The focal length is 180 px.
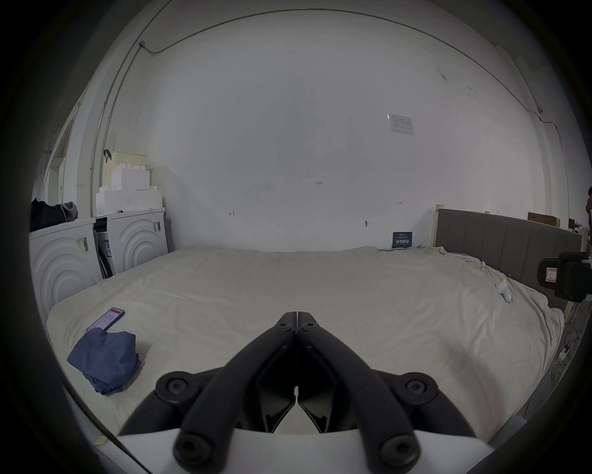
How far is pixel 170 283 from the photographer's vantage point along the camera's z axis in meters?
0.604

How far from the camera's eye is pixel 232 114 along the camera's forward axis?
1.084 m

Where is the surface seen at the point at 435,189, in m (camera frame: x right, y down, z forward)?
(1.125, -0.388, 1.088)

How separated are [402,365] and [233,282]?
643 millimetres

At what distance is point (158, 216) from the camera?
3.538 feet

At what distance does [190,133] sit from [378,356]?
1.776m

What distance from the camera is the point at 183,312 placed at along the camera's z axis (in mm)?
438

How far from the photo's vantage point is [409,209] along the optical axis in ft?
3.734

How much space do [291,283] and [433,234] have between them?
1173 mm

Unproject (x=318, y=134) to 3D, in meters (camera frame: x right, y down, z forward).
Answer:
(0.152, -0.723, 1.088)

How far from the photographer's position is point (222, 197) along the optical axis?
3.995 feet

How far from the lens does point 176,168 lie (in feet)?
3.921

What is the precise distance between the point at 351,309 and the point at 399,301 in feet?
0.575

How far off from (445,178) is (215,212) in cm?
189.8

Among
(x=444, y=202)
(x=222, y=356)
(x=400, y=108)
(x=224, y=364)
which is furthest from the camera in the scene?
(x=444, y=202)

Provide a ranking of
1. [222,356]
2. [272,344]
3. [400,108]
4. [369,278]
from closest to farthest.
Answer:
[272,344] → [222,356] → [369,278] → [400,108]

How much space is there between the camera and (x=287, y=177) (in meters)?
1.163

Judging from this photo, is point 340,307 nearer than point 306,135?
Yes

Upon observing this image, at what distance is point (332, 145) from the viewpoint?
1.098 meters

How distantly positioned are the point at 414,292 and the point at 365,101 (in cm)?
132.6

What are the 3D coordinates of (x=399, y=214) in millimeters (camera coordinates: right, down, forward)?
(762, -171, 1153)

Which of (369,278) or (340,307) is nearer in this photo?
(340,307)
